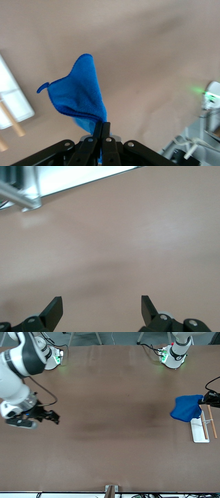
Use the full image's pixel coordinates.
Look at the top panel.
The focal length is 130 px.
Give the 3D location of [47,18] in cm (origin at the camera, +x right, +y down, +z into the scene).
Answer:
(-20.0, -20.6, 41.5)

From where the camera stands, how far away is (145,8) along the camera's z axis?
56.9 centimetres

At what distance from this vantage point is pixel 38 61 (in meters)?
0.435

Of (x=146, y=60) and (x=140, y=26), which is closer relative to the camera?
(x=140, y=26)

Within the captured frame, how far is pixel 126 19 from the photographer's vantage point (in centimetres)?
54.2

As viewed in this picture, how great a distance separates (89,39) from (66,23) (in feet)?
0.317

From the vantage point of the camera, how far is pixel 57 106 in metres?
0.211

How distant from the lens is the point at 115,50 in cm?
55.6

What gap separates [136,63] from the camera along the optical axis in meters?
0.623

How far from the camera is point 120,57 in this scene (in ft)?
1.887

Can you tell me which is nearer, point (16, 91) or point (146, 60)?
point (16, 91)

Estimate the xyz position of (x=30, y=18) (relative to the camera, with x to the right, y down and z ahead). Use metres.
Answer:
(-0.241, -0.198, 0.396)

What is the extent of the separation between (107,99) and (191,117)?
776 millimetres

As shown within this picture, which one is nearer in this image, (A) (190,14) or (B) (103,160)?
(B) (103,160)

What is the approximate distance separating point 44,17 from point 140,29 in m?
0.381

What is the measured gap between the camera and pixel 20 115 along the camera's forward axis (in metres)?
0.444

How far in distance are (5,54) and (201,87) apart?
1.133 metres
